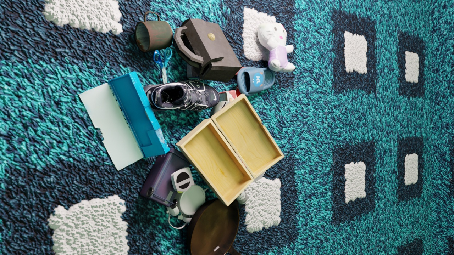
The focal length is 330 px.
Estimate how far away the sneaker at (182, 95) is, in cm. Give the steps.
Edges: (146, 95), (219, 95)
Actual size parallel to the image plane ≈ 21.5 cm
Size in pixels = 219 − 146 = 73 px
Distance from the camera = focal length × actual size / size in pixels = 330 × 21.5 / 73 = 97.2 cm
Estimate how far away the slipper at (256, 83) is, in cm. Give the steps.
Edges: (237, 80), (275, 80)
Actual size parallel to the image plane ≈ 13.9 cm
Size in pixels = 275 − 237 = 38 px
Distance from the camera = focal length × actual size / size in pixels = 330 × 13.9 / 38 = 120.7 cm
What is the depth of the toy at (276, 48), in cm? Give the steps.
Edges: (268, 22), (286, 72)
Actual size parallel to the image plane ≈ 20.2 cm
Size in pixels = √((286 − 268)² + (72 − 22)²) = 53 px
Distance from the camera = focal length × actual size / size in pixels = 330 × 20.2 / 53 = 125.8 cm
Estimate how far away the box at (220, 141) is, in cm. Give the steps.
Edges: (200, 175), (263, 125)
Actual size parallel to the image plane ≈ 24.8 cm
Size in pixels = √((263 − 200)² + (175 − 125)²) = 80 px
Distance from the camera = focal length × actual size / size in pixels = 330 × 24.8 / 80 = 102.3 cm
